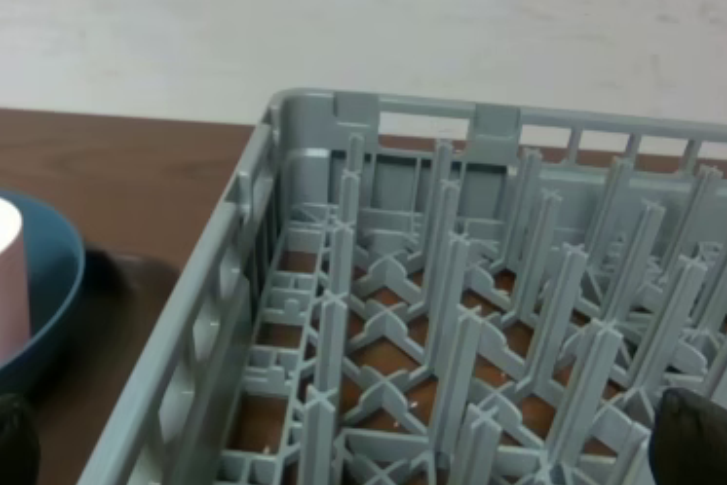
Question: The grey rack at x=622, y=279 would end up on which side, right or left, if the picture were turned through 360°?
A: right
B: left
Answer: A

Question: Would the NumPy slice img[:, img.shape[1] // 2:] include the part of the grey rack at x=622, y=279?
A: no
B: yes
Answer: B

